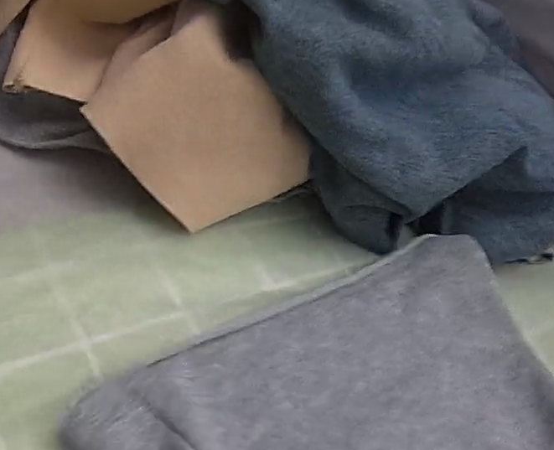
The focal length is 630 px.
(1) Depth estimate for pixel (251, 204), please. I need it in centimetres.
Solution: 30.2 centimetres
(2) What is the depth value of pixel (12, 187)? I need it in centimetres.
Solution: 26.7 centimetres
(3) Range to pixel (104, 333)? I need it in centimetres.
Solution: 23.3 centimetres
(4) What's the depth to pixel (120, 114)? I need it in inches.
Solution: 10.4 inches
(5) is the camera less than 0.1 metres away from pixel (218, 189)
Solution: no
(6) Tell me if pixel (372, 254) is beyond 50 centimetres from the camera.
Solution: no
